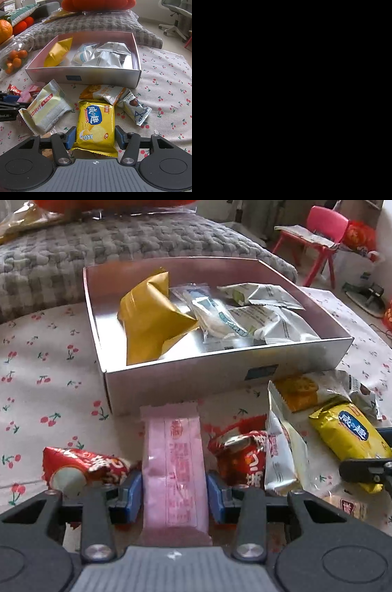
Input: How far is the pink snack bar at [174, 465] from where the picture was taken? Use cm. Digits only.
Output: 14.1
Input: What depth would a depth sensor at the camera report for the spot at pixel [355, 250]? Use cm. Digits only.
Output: 115.8
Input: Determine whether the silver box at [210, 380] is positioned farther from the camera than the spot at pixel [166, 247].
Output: no
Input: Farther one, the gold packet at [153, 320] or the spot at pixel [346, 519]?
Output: gold packet at [153, 320]
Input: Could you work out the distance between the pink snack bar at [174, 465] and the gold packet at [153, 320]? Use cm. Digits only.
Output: 11.2
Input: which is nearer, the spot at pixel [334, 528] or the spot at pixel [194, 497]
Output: spot at pixel [334, 528]
